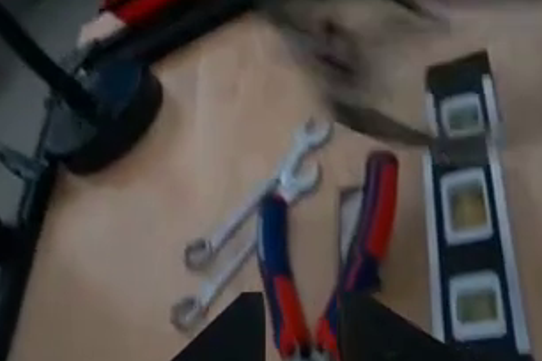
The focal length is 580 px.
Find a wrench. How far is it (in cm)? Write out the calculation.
Position in the image: (312, 135)
Endpoints: (197, 271), (330, 131)
Span in the image = √((330 − 197)² + (271 − 131)²) = 193 px
Real span ≈ 13.4 cm
Distance = focal length × real span ÷ span in the image = 580 × 13.4 ÷ 193 = 40.3 cm
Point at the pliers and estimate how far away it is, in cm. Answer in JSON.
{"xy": [309, 353], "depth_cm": 29.8}
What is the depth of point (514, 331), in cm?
25.1
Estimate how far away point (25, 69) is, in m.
2.958
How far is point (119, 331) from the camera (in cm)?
40.1
